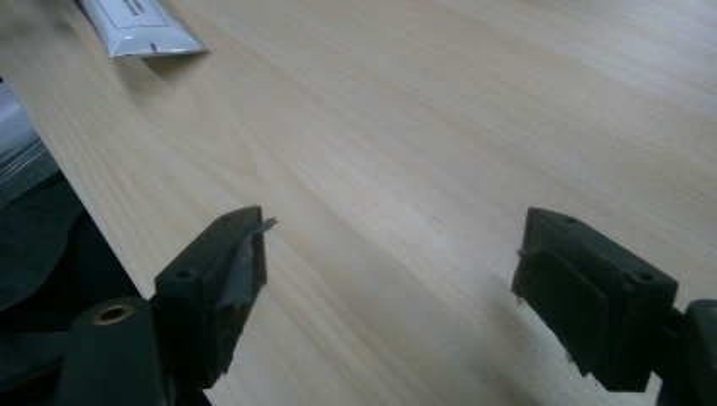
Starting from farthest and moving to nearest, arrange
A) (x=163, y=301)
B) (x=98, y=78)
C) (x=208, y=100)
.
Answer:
(x=98, y=78) → (x=208, y=100) → (x=163, y=301)

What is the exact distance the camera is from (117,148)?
18.2 cm

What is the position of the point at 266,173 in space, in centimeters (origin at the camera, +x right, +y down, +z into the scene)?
(-4.0, -1.3, 15.9)

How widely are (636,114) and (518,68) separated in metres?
0.05

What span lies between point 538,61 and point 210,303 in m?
0.16

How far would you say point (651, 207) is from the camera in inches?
4.93

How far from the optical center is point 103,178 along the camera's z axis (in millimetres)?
174

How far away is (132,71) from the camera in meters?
0.21

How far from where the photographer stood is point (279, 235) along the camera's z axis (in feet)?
0.48

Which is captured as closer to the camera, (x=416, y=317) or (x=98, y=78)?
(x=416, y=317)

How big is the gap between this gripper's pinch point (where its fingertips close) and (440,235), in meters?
0.03

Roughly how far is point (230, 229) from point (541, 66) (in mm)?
149

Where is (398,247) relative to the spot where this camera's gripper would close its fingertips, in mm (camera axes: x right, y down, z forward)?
(6, 10, 22)

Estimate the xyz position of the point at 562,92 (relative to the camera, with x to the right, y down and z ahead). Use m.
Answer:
(0.085, -0.046, 0.152)

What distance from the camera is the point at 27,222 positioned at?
0.975 feet

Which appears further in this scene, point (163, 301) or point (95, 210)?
point (95, 210)

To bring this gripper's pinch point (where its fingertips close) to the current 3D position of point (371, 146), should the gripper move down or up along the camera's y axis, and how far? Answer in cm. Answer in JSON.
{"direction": "up", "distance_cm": 3.0}

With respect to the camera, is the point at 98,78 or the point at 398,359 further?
the point at 98,78

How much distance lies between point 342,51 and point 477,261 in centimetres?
12.2

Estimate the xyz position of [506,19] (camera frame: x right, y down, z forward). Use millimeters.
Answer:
(71, -88, 175)

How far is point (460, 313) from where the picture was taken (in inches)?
4.77

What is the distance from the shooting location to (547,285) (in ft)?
0.28

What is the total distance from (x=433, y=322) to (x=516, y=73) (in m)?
0.11

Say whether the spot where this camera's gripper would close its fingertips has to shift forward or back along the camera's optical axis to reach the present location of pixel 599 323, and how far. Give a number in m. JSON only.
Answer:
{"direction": "back", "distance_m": 0.043}

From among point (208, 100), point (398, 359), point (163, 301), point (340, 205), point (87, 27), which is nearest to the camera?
point (163, 301)

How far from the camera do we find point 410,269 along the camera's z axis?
0.13m

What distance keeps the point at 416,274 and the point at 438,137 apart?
0.192 ft
